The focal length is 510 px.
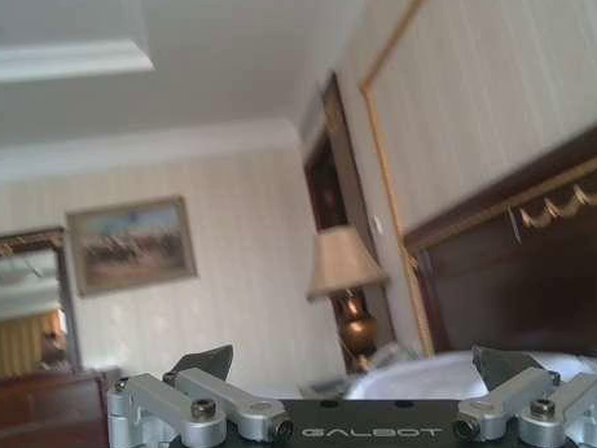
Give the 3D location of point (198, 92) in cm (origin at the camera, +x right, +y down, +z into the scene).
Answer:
(-64.1, -85.0, 335.0)

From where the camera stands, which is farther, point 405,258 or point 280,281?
point 280,281

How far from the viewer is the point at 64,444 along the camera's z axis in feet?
9.463

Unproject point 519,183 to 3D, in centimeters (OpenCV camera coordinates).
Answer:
(60.2, -11.1, 134.5)

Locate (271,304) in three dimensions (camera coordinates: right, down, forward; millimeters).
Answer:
(-195, 591, 3708)

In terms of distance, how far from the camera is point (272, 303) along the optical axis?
3.711 m

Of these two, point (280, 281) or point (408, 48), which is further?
point (280, 281)

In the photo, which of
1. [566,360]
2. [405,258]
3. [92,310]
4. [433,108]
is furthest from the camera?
[92,310]

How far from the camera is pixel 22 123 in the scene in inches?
129.07

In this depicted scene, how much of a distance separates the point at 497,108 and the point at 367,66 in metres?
1.071

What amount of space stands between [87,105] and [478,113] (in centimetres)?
251.0

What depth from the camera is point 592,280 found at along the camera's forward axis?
1.158m

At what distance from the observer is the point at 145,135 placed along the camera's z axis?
3.800 metres

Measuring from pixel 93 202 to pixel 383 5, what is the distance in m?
2.478

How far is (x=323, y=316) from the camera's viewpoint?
3.750 metres

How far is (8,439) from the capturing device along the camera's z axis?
284.4 centimetres

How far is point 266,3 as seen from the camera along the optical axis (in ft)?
8.541

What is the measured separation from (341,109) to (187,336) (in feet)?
6.183

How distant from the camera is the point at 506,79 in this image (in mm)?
1423

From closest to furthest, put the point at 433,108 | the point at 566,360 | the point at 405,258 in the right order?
the point at 566,360 → the point at 433,108 → the point at 405,258

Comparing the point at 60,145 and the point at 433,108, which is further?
the point at 60,145

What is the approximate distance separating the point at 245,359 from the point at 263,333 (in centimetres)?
22.0

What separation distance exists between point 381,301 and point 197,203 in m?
1.700
